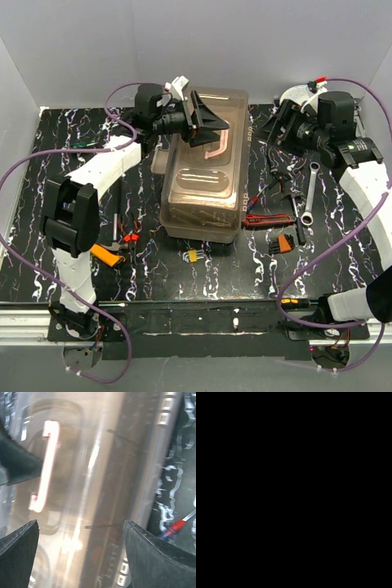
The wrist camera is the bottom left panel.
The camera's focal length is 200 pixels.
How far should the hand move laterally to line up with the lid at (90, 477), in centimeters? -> Right: 2cm.
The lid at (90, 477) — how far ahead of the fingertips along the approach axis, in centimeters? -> 9cm.
